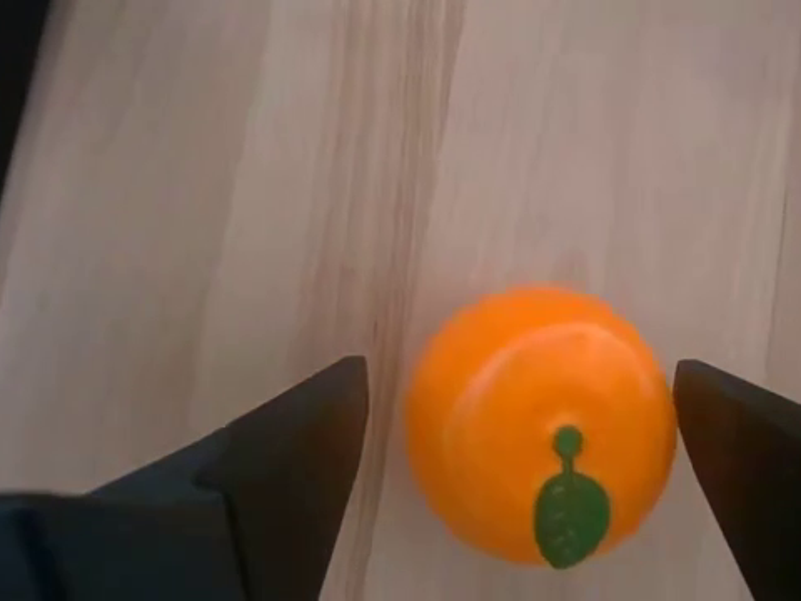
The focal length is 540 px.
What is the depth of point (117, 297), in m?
0.120
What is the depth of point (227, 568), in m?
0.056
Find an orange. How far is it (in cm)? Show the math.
Position in the image: (539, 414)
Edges: (481, 299), (596, 551)
Size in the image = sqrt((596 - 481)**2 + (551 - 299)**2) = 277 px
Actual size ~ 4.7 cm
Depth = focal length * actual size / size in the image = 540 * 4.7 / 277 = 9.2 cm
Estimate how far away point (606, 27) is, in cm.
14.0
